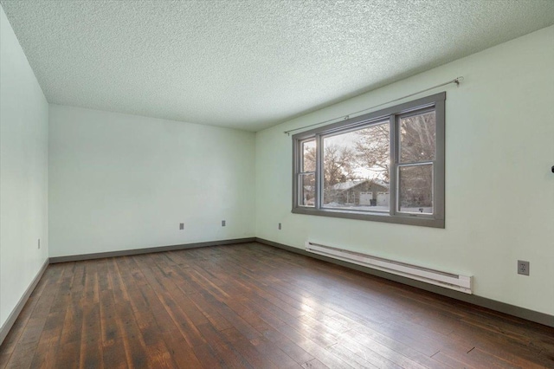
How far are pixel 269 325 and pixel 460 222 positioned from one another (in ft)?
7.07

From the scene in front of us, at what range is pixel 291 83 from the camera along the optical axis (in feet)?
11.3

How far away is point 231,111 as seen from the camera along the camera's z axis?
4.66 metres

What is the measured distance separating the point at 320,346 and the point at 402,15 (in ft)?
8.39

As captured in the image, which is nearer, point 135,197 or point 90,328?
point 90,328

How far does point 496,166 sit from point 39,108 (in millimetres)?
5340

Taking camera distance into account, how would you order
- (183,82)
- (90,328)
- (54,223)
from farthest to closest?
(54,223)
(183,82)
(90,328)

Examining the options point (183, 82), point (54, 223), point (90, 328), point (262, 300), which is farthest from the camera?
point (54, 223)

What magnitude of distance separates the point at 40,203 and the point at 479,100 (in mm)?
5308

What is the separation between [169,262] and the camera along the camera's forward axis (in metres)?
4.32

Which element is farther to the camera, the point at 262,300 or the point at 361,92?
the point at 361,92

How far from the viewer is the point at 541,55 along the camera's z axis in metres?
2.31

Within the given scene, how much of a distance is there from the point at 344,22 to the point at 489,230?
232 cm

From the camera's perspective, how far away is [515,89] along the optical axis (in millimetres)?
2451

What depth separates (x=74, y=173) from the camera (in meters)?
4.39

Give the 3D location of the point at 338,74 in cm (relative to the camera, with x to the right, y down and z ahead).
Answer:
(71, -128, 318)

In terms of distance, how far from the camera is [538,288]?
2.28m

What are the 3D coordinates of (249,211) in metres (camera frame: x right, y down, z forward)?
(-0.62, 0.62, 6.15)

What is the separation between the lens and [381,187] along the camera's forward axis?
368 centimetres

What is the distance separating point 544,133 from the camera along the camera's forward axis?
2.28m

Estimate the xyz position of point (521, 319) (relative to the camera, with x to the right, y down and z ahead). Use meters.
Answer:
(2.11, 1.16, 2.34)

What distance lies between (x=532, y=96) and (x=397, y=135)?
1.30 m
